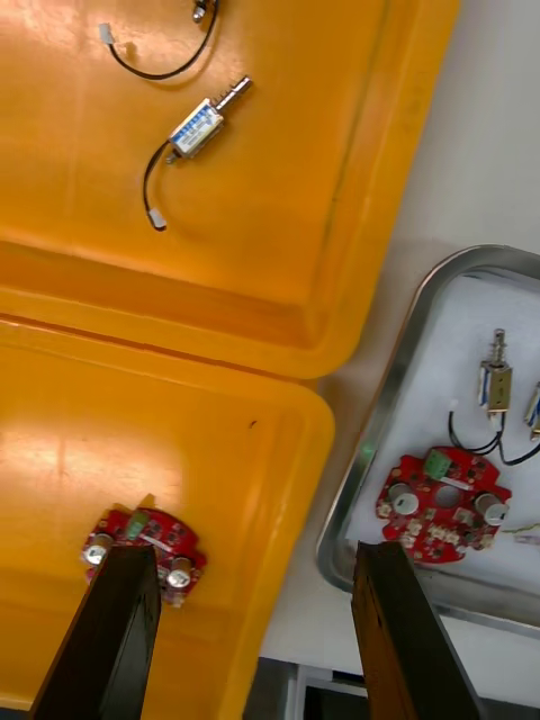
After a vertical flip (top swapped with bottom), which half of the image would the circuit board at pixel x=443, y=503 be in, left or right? Right.
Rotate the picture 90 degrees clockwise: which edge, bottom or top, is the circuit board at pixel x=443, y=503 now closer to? Bottom.
